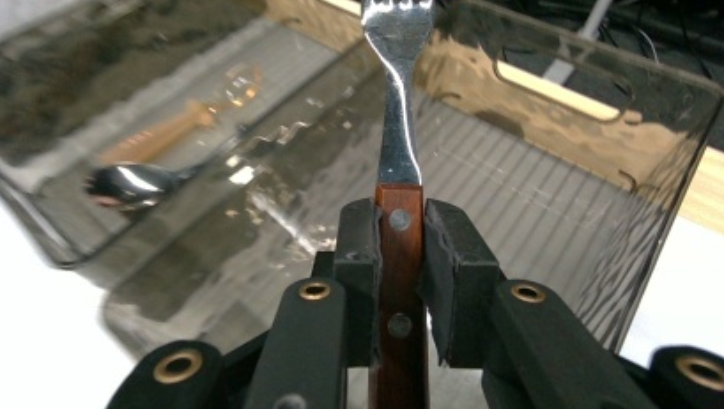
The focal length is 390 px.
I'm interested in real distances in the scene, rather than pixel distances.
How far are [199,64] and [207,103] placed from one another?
0.167 feet

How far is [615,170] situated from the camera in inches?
9.74

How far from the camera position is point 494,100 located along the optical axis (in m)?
0.273

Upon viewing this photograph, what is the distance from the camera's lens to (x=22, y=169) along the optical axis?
275mm

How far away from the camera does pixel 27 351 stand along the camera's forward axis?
0.675 feet

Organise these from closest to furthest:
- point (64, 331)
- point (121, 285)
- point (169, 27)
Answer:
point (121, 285) < point (64, 331) < point (169, 27)

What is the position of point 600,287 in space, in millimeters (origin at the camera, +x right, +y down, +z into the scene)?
(113, 39, 182)

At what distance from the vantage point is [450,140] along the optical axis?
27.4 cm

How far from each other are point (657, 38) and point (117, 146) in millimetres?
1707

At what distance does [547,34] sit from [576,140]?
73mm

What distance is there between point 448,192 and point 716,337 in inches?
6.06

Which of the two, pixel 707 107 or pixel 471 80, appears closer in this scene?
pixel 707 107

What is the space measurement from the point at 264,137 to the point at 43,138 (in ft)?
0.675

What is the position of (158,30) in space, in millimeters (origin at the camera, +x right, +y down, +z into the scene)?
(-159, -135, 296)

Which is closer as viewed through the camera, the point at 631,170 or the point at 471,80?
the point at 631,170

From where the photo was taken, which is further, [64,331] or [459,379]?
[64,331]

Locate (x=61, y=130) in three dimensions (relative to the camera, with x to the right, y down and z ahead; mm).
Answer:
(-224, -55, 283)

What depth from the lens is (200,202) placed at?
0.579ft

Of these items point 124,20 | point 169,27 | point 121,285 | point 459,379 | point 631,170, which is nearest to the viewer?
point 121,285

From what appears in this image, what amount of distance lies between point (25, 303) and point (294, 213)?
163mm

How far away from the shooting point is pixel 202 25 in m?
0.323

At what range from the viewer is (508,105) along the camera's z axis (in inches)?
10.59

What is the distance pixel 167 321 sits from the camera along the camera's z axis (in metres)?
0.176
